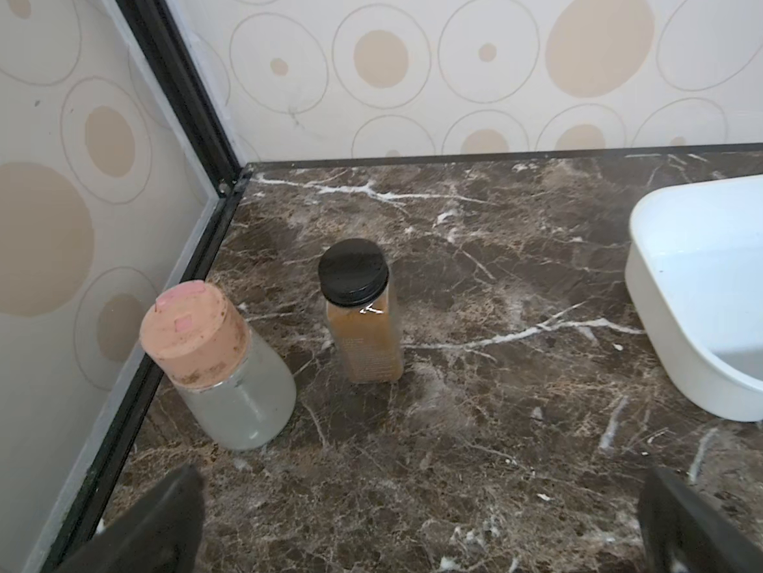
Prompt: Could you tell me the width of the black lid @ 354,272? [centimeters]
Response: 4.1

Prompt: will need to grip the spice bottle @ 363,316, how wide is it
[centimeters]
Response: 4.4

Prompt: what is distance of the black lid @ 354,272 to the camera
[centimeters]
Response: 26.3

